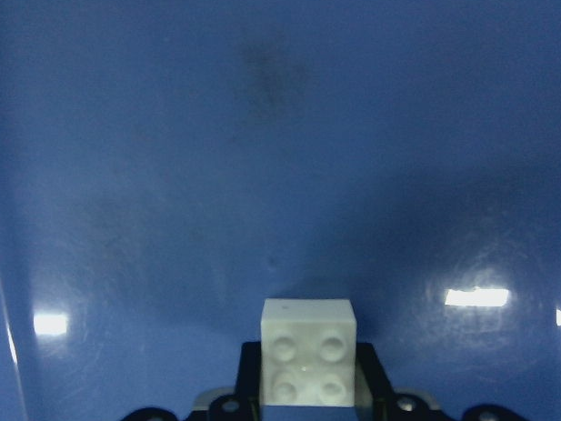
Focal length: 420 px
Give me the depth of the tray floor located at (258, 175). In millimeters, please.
Its depth is about 149 mm.
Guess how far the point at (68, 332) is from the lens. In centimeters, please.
The camera is 16.3 cm from the point at (68, 332).
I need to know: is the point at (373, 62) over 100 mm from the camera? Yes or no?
Yes
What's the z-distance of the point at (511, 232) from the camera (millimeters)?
The depth is 147 mm.
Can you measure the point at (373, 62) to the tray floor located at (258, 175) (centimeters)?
My estimate is 5.4 cm.
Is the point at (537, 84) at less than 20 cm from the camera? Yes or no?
Yes
